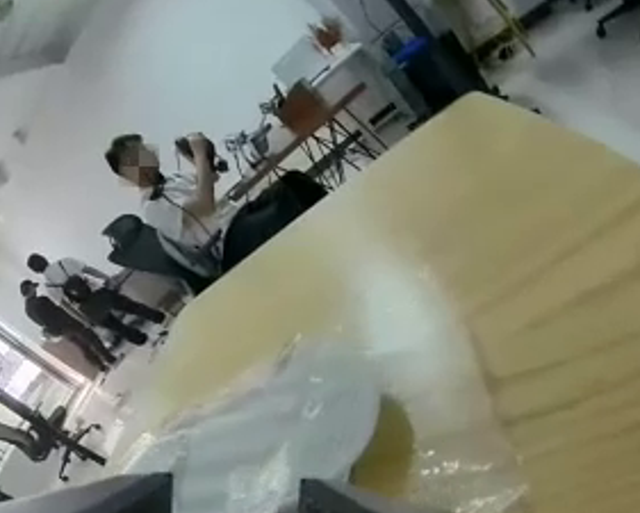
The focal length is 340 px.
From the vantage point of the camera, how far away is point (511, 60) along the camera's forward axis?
2.302 metres

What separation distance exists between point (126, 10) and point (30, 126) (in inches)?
72.17

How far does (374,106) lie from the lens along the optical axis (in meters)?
3.161

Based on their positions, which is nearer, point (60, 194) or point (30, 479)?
point (30, 479)

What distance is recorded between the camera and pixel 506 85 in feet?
6.846

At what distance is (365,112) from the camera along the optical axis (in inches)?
125.72

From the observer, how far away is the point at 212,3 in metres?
2.634

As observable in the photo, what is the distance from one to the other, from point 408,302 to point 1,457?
17.047ft

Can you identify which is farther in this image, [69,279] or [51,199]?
[51,199]

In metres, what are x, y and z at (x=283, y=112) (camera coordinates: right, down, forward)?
(-0.136, -0.603, 1.413)

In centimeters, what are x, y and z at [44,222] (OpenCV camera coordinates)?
(-362.3, -58.6, 368.4)

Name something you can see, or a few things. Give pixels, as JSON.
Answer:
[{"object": "bag", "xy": [256, 416]}]

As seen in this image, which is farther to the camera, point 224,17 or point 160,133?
point 160,133

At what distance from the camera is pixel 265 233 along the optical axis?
1.545 m

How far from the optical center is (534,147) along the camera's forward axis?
0.271 m

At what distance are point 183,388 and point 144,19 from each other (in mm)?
3607

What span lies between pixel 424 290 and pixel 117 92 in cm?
384.8

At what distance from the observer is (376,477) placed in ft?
0.513
